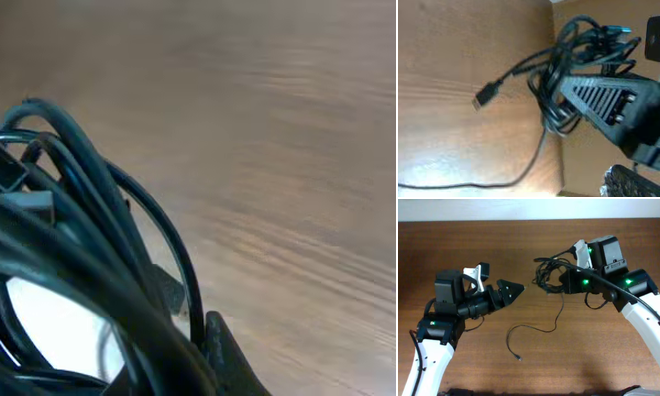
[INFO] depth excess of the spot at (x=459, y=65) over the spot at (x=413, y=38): 9.5 cm
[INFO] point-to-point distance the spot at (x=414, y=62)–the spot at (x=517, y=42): 38.4 cm
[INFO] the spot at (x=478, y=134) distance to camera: 48.9 cm
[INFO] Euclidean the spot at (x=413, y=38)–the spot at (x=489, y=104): 23.2 cm
